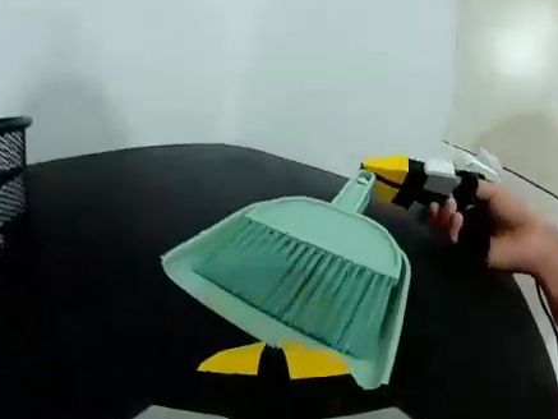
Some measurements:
### What's the depth of the point at (361,63) in this frame in centimetres? No need to be exact.
roughly 52 cm

### Which of these two is further from the camera: the point at (81,166), the point at (430,351)?
the point at (81,166)

### Any idea how far the point at (361,63) is from the point at (123,293) in centimetres? No need to be exact.
roughly 61 cm

### how far apart the point at (95,234) and the point at (273,156)
(Unit: centimetres) No need to be exact.
roughly 52 cm

### Depth comparison between the point at (176,182) and the point at (123,293): which is farther?
the point at (176,182)

